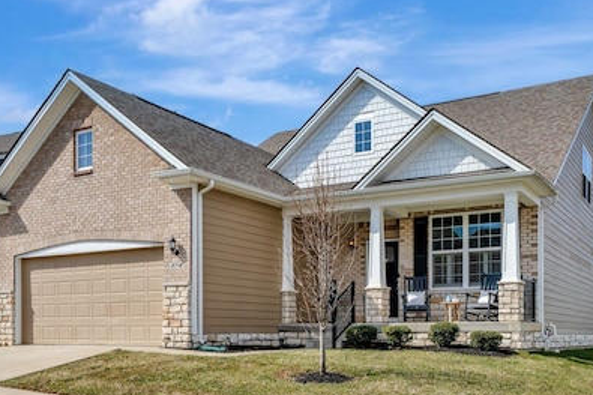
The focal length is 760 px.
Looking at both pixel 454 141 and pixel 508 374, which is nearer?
pixel 508 374

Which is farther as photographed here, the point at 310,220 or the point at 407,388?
the point at 310,220

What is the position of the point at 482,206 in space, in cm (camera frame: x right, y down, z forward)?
(444, 22, 1802)

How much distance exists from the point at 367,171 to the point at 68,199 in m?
7.27

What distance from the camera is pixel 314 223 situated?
44.0ft

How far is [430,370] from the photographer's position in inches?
469

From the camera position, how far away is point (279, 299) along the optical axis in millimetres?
18567

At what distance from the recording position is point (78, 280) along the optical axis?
17.7m

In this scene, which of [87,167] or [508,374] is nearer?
[508,374]

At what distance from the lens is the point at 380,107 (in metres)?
19.6

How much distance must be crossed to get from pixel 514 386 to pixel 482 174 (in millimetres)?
5985

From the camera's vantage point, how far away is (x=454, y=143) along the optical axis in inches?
682

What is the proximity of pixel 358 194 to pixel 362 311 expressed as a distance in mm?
3759

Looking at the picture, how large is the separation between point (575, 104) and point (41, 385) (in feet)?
49.2

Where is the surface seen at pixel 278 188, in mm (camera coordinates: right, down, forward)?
(-444, -222, 18825)

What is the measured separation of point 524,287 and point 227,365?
7166 millimetres

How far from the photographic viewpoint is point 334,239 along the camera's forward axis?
1358 centimetres

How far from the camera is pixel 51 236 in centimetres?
1805

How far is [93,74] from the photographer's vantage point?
60.6 ft

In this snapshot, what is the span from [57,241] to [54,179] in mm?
1494

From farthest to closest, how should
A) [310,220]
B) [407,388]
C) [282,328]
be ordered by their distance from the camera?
[282,328]
[310,220]
[407,388]

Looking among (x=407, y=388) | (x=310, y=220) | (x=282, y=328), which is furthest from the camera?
(x=282, y=328)

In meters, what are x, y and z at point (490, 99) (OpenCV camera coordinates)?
(5.58, -2.81, 21.78)
